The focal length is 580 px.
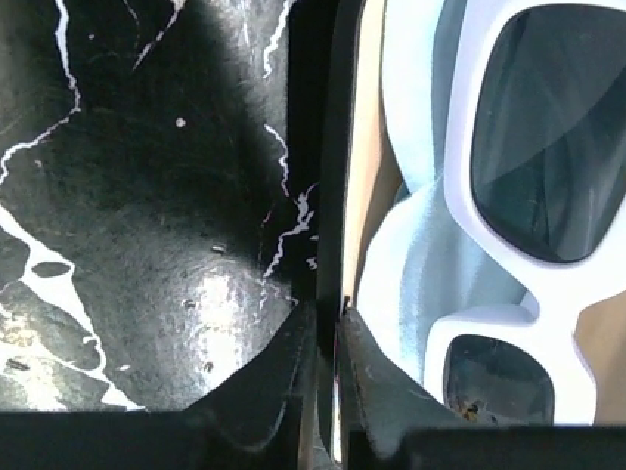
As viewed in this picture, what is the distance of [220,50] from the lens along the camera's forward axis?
111mm

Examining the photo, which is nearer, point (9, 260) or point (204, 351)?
point (9, 260)

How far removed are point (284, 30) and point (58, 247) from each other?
65mm

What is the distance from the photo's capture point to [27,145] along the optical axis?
109 millimetres

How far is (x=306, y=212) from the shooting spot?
141mm

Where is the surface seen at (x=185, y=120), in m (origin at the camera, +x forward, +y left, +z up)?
(0.117, 0.026, 0.023)

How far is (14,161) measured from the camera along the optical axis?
110mm

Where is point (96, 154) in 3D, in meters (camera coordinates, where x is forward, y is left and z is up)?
(0.115, 0.042, 0.016)

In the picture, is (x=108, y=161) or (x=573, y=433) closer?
(x=573, y=433)

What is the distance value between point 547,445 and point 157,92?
98 millimetres

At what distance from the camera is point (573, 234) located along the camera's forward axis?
11.4 cm

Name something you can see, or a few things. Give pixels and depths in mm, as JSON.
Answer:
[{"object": "sunglasses", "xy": [567, 121], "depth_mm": 109}, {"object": "black case", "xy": [353, 107], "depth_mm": 108}, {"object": "light blue cloth", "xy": [417, 254], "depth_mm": 138}]

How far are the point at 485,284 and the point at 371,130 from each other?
0.048m

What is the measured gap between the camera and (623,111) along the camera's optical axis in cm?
10.0

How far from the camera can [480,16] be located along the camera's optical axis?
0.102m

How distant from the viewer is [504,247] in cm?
12.2

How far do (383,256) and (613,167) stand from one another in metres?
0.054

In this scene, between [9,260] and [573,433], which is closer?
[573,433]
